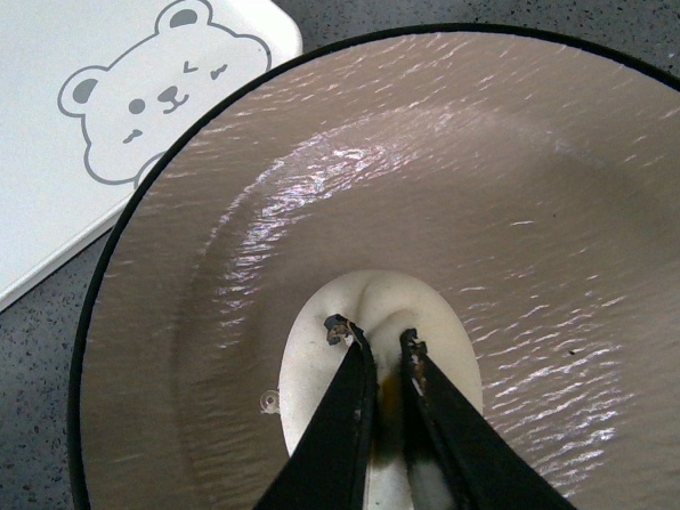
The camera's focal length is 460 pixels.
point (x=232, y=328) depth (from camera) ... 16.0 cm
point (x=253, y=127) camera range ... 17.2 cm
point (x=211, y=337) z-depth ... 15.7 cm
distance camera to point (x=255, y=312) ... 16.4 cm
est. distance point (x=211, y=337) to point (x=232, y=328) ... 0.8 cm
range to point (x=429, y=112) ... 17.1 cm
distance from camera to point (x=485, y=436) ... 6.9 cm
point (x=131, y=172) depth estimate ... 23.6 cm
